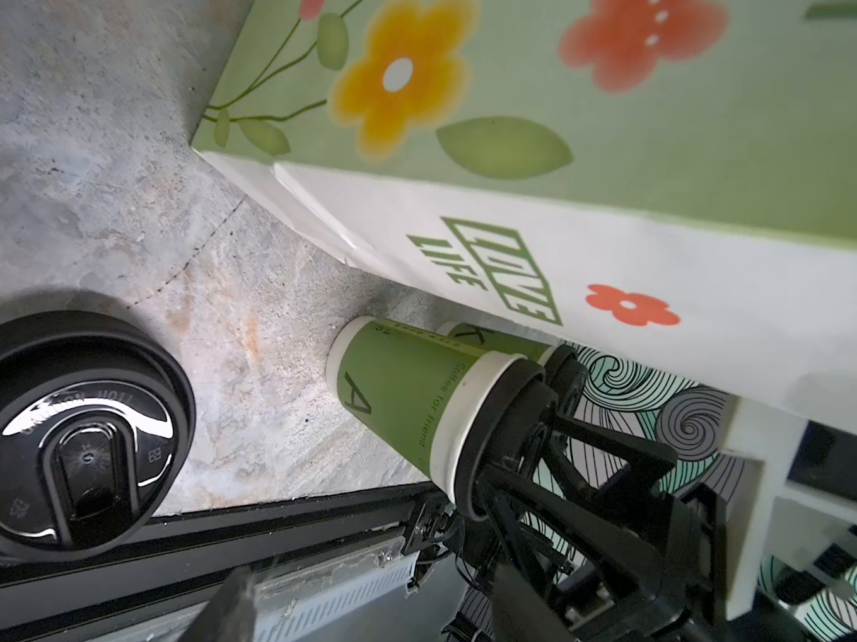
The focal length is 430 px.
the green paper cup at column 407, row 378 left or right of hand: right
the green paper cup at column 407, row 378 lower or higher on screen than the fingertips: higher
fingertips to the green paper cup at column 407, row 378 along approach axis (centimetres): 14.3
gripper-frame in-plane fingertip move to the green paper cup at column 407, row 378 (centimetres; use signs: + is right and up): [1.8, -3.7]
